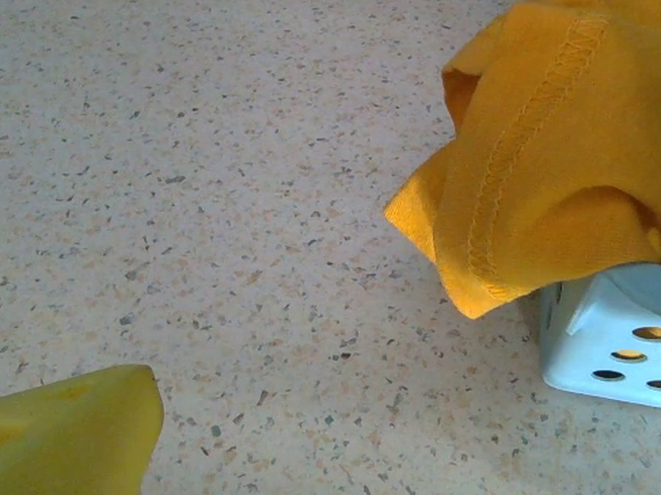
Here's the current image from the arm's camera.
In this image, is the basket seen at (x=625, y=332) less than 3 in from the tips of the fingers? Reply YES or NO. YES
